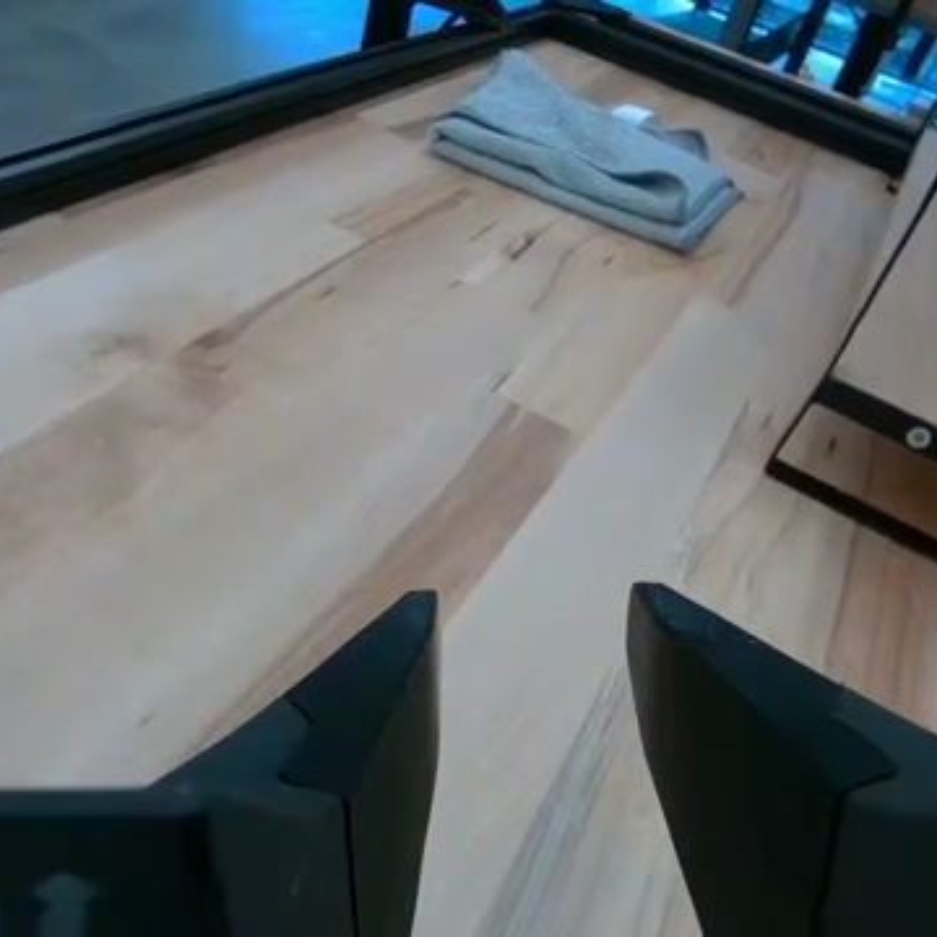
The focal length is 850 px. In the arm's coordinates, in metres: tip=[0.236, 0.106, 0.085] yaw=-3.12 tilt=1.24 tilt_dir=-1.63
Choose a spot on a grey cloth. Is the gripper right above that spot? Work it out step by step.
Grey cloth: at (628, 173)
Where the gripper would land: (395, 930)
Gap right in the picture ~ 0.098 m
Gap up in the picture ~ 0.384 m
Picture right, in the arm's axes = (cos(yaw), sin(yaw)) = (cos(-3.12), sin(-3.12)) = (-1.000, -0.022)
Picture up, in the arm's axes = (-sin(yaw), cos(yaw)) = (0.022, -1.000)
Move = gap right * picture right + gap up * picture up = 0.098 * (-1.000, -0.022) + 0.384 * (0.022, -1.000) = (-0.090, -0.386) m
New position = tip + move = (0.236, 0.106) + (-0.090, -0.386) = (0.146, -0.280) m
Length of the move = sqrt((-0.090)**2 + (-0.386)**2) = 0.396 m
Lined up (within 0.02 m)? 0.396 >= 0.02, so no
